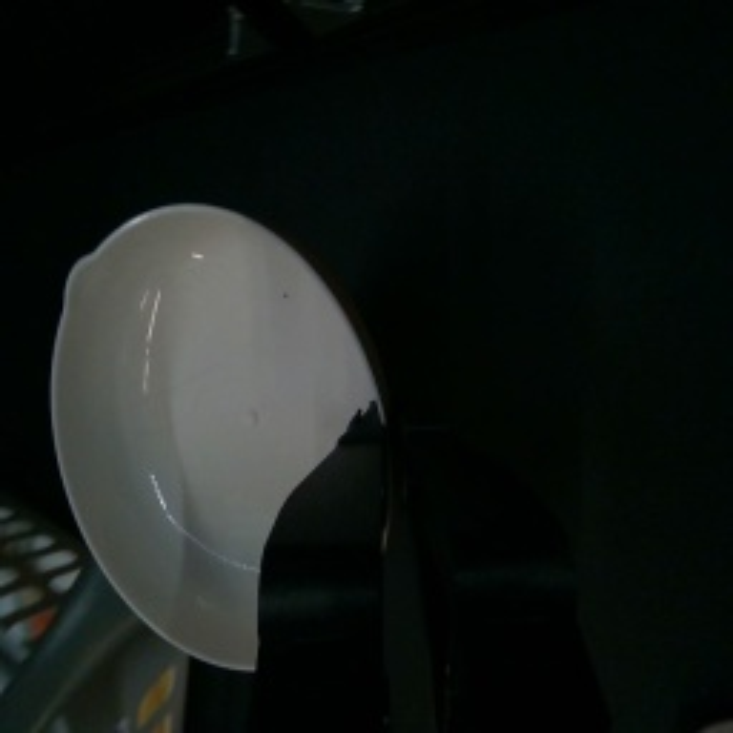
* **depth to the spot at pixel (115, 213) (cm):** 33
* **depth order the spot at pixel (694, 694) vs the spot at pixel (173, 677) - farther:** spot at pixel (173, 677)
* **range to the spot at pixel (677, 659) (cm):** 18
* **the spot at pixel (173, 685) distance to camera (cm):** 27
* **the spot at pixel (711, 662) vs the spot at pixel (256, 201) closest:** spot at pixel (711, 662)
